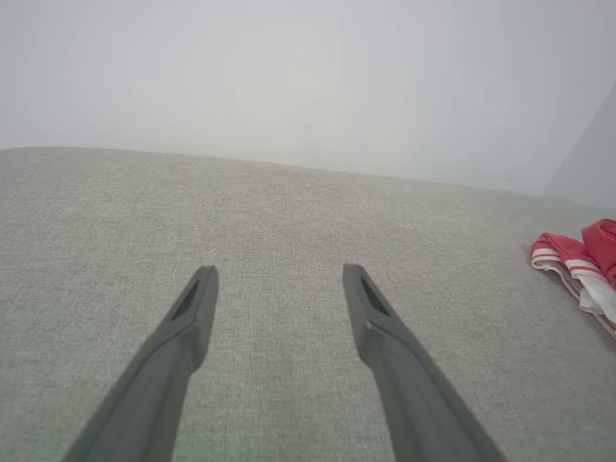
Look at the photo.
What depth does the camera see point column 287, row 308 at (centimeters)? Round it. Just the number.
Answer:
21
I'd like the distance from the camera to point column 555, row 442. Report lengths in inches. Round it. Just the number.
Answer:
7
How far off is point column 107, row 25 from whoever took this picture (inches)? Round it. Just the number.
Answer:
18
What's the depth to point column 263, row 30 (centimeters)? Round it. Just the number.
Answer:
50
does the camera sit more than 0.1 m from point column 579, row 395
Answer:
yes
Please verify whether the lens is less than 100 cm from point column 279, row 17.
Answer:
yes
